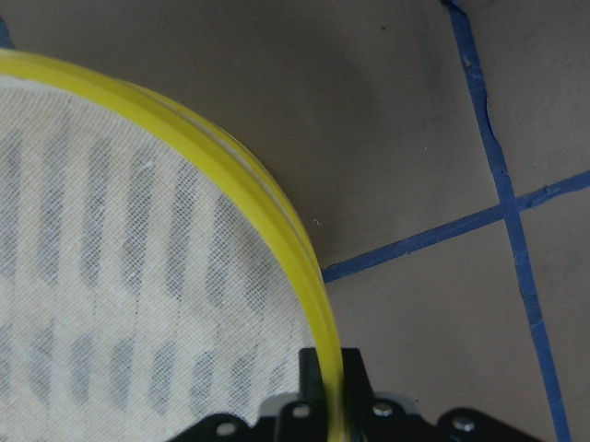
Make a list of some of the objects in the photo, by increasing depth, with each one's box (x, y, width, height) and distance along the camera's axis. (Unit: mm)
1. blue tape: [0, 17, 15, 32]; 231 mm
2. blue tape: [518, 171, 72, 40]; 266 mm
3. blue tape: [448, 0, 124, 442]; 268 mm
4. blue tape: [323, 206, 179, 77]; 271 mm

